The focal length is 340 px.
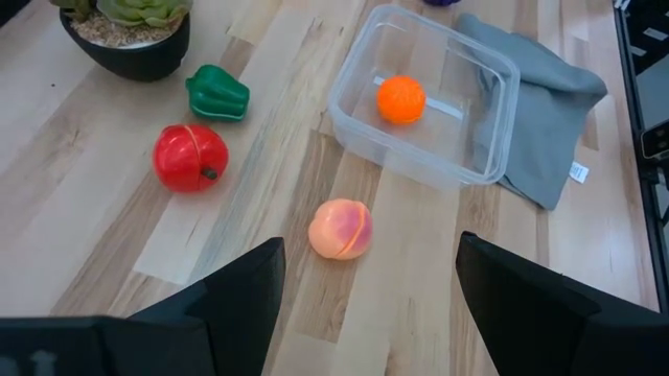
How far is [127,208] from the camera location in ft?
0.934

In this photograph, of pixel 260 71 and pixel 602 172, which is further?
pixel 602 172

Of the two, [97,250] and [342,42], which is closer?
[97,250]

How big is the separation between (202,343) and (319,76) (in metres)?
0.363

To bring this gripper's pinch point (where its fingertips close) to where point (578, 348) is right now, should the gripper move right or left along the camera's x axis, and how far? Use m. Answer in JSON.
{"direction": "right", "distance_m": 0.032}

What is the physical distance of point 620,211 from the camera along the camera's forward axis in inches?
15.47

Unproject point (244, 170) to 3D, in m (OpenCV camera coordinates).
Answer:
(-0.088, -0.020, 0.320)

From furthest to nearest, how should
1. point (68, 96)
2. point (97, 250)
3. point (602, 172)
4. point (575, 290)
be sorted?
point (602, 172) > point (68, 96) > point (97, 250) > point (575, 290)

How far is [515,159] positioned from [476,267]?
333 millimetres

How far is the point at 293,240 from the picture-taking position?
0.992 feet

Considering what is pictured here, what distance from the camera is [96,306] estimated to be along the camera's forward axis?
0.252 m

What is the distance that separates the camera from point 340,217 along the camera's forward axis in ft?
0.911

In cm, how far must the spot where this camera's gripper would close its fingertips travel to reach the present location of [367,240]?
17.7

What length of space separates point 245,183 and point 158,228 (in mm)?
82

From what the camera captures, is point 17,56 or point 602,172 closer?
point 17,56

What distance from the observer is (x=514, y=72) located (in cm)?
34.9

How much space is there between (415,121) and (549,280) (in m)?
0.331

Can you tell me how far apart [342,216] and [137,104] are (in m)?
0.228

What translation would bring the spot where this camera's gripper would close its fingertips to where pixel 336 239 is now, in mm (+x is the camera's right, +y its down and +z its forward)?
(-11, 20, 163)

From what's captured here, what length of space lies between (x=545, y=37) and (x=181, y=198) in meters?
0.550

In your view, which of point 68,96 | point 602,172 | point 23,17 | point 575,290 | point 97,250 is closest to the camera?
point 575,290

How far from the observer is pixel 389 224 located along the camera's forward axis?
32.8cm

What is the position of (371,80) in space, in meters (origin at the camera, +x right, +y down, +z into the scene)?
(0.040, -0.130, 0.397)

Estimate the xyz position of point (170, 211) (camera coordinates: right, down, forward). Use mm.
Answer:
(-144, 17, 291)

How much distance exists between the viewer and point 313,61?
0.392 metres

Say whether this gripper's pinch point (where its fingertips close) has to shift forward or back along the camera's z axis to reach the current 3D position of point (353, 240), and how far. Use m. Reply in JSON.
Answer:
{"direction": "forward", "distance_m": 0.165}

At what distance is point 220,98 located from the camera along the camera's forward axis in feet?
1.012
